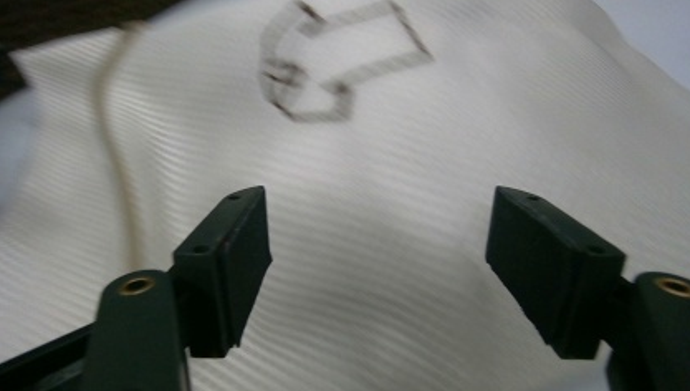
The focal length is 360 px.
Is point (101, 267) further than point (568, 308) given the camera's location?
Yes

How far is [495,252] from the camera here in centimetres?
12.7

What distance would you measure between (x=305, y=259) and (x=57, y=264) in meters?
0.130

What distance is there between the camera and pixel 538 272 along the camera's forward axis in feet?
0.299

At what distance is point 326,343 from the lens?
15.2 cm

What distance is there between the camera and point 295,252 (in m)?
0.174

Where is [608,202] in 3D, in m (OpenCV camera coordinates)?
(0.135, 0.004, 0.183)

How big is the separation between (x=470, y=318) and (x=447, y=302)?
0.45 inches

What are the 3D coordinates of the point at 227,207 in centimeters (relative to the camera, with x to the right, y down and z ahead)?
(-3.1, 0.3, 9.6)

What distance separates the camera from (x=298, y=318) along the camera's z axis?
6.23 inches

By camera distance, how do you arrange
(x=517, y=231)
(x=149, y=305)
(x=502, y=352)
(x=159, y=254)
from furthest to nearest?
1. (x=159, y=254)
2. (x=502, y=352)
3. (x=517, y=231)
4. (x=149, y=305)

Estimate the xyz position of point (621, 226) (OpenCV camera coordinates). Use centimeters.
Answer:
(13.5, 1.5, 17.4)

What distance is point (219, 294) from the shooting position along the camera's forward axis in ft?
0.248

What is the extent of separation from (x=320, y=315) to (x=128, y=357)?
0.111m

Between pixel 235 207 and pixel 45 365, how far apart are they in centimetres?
4.8

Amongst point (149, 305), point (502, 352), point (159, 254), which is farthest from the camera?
point (159, 254)

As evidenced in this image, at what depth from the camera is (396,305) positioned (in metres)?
0.158

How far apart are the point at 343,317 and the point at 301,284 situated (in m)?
0.025

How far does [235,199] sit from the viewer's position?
0.107 meters

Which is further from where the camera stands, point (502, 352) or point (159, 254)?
point (159, 254)

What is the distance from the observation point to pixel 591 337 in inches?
3.18

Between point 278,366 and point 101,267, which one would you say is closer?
point 278,366

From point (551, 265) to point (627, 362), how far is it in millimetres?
24
